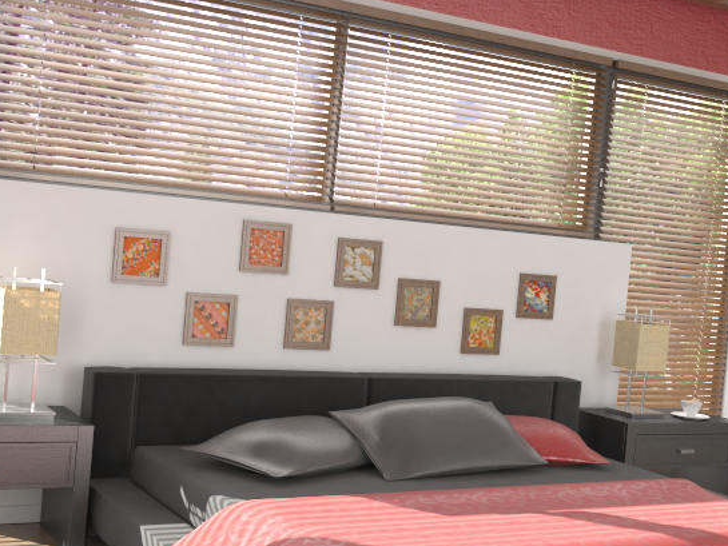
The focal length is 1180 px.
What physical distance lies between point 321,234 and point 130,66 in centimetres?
97

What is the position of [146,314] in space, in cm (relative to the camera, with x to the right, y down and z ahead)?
(-80, 15, 448)

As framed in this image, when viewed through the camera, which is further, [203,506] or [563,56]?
[563,56]

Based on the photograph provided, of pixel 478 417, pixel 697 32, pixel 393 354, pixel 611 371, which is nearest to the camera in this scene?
pixel 478 417

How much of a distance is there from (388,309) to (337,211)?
51cm

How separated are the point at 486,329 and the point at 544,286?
0.36 metres

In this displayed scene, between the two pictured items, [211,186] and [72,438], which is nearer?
[72,438]

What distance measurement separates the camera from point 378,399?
15.5ft

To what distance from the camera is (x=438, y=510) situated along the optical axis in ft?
11.4

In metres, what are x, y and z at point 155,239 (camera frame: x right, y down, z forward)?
(-0.76, -0.12, 4.47)

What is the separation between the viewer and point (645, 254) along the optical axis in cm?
593

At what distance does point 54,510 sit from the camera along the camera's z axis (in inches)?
163

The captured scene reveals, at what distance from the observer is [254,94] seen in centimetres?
492

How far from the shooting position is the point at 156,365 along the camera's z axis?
4.51 metres

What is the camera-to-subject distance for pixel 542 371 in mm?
5334

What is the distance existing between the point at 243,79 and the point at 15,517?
1.89 metres

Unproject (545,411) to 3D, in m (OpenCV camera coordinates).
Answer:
(0.79, 0.61, 5.12)

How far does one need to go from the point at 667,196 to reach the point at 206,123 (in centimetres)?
246

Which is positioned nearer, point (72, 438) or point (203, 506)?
point (203, 506)

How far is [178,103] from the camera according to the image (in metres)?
4.76

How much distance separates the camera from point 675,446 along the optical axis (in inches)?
203

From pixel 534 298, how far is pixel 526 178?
620 mm

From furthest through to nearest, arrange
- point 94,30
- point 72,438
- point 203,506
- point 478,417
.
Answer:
point 94,30 → point 478,417 → point 72,438 → point 203,506
